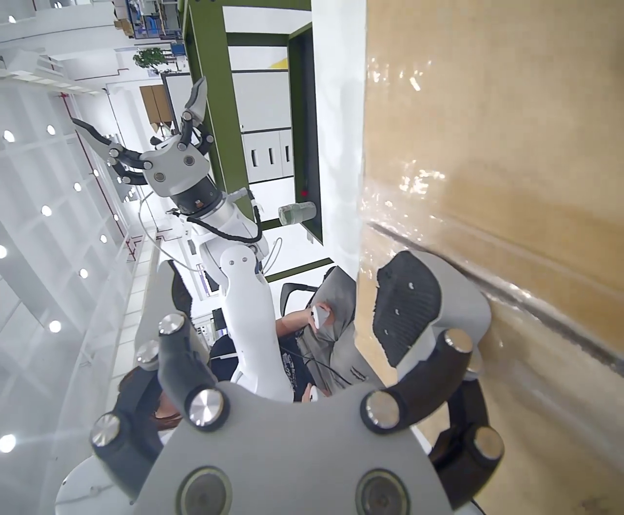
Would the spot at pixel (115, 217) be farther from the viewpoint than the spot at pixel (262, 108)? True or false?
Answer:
true
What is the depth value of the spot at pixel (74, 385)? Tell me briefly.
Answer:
Its depth is about 3.68 meters.
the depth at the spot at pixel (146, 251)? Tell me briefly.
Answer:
6.15 meters, roughly.
